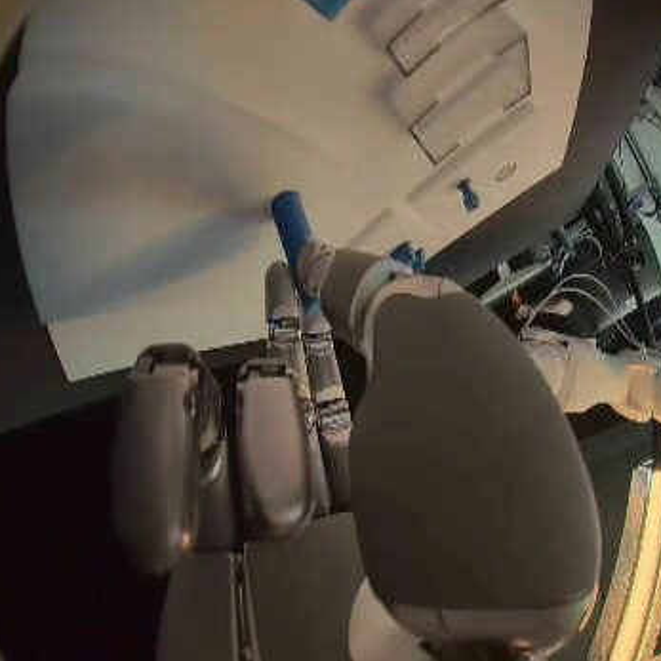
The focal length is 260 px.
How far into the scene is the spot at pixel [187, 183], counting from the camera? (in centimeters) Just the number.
10.7

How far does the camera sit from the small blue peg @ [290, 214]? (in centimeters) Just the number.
13.8

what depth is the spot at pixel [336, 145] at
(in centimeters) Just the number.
12.6

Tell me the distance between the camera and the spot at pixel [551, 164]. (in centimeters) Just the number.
20.1

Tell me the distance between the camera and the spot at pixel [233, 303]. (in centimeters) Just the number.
22.1

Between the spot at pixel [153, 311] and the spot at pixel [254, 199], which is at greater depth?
spot at pixel [153, 311]

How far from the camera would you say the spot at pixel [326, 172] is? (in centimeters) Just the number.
14.0

